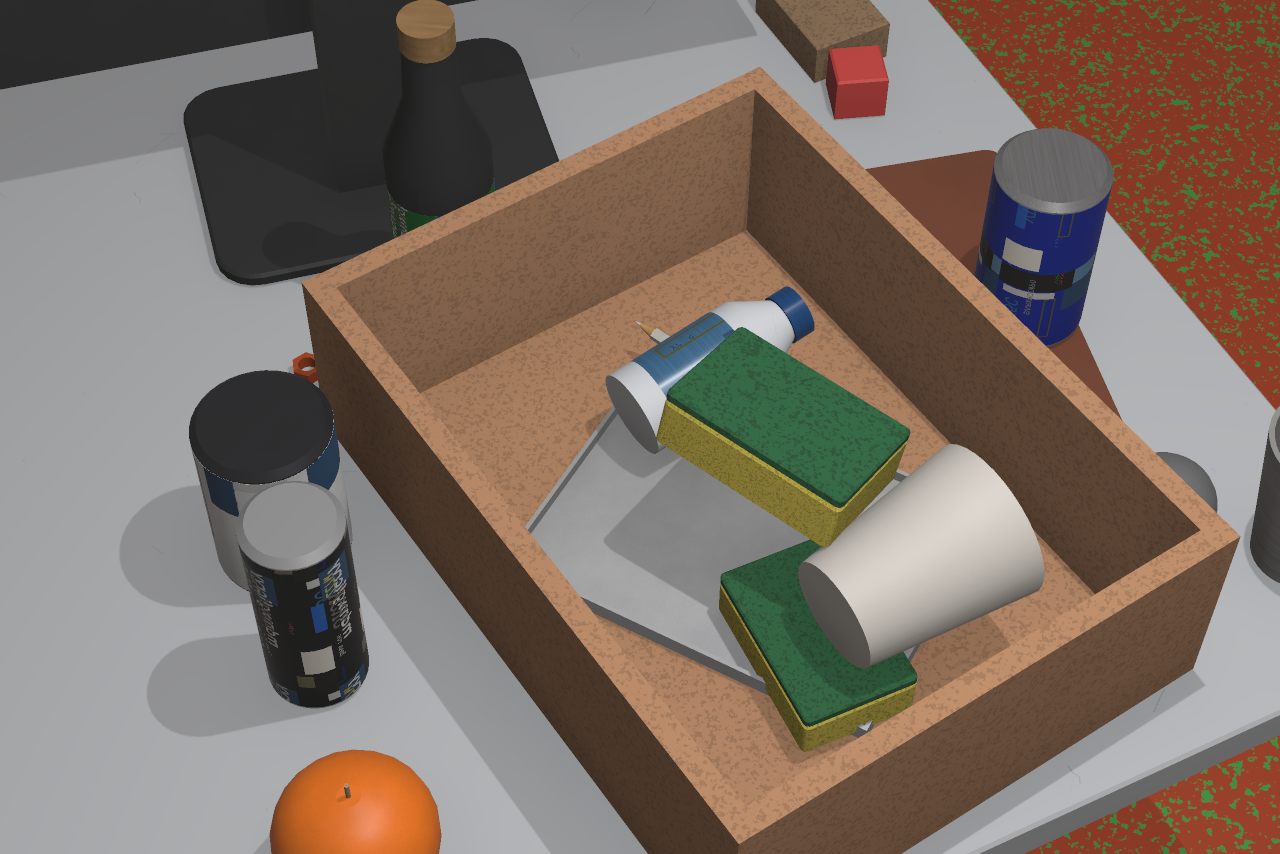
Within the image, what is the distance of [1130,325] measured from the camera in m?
1.361

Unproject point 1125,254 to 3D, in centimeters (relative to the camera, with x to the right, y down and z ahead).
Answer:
(29.5, -10.5, 139.7)

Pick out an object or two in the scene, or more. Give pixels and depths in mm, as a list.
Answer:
- can [1044,228]: 1265 mm
- nut [304,363]: 1336 mm

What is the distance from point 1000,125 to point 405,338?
430 millimetres

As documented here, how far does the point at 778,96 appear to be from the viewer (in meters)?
1.308

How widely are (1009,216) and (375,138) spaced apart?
0.386 metres

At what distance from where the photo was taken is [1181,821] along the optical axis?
6.093ft

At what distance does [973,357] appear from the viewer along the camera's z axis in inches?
48.62

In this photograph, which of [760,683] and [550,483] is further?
[550,483]

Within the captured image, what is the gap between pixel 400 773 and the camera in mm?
1097

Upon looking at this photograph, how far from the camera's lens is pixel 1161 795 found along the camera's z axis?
6.141ft

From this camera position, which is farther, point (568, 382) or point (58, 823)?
point (568, 382)

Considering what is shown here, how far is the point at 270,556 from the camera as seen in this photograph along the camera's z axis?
1092 mm

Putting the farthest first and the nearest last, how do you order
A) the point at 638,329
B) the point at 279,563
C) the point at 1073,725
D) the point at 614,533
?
the point at 638,329
the point at 614,533
the point at 1073,725
the point at 279,563

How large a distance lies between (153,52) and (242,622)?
34.0cm

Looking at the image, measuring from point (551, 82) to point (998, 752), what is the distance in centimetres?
57.6

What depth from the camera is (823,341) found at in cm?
134.8

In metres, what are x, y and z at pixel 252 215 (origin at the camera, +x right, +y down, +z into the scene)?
(-0.236, -0.129, 1.400)
